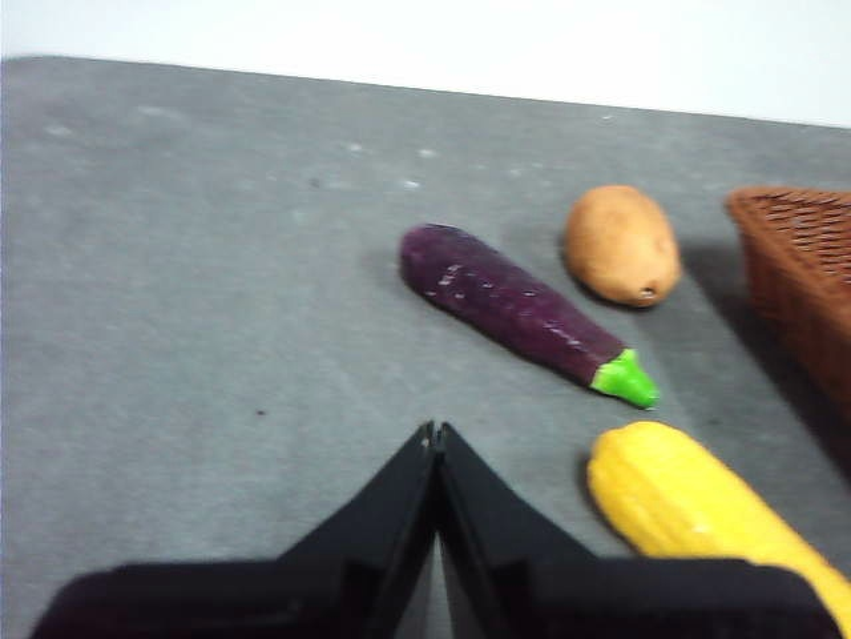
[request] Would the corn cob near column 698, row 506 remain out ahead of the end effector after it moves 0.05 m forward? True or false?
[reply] true
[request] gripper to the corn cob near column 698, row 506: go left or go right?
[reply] right
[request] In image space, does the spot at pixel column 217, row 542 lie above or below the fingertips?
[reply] below
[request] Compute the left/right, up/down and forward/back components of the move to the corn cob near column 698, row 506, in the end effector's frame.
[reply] right: 0.092 m / down: 0.063 m / forward: 0.061 m
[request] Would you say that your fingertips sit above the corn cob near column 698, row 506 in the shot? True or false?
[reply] true
